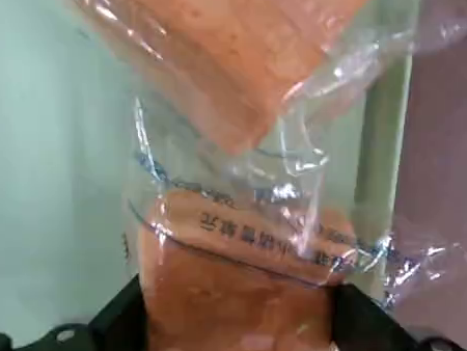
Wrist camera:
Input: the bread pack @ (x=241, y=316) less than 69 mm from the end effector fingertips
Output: Yes.
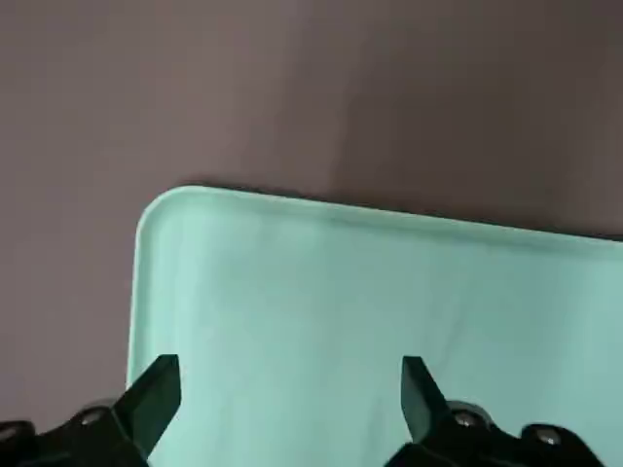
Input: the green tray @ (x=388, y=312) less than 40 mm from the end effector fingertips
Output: No.
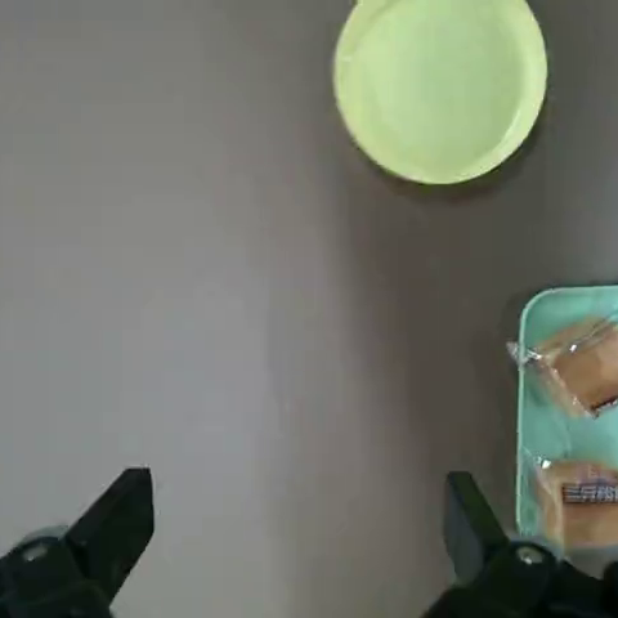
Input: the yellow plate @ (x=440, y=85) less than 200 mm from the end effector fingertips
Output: No.
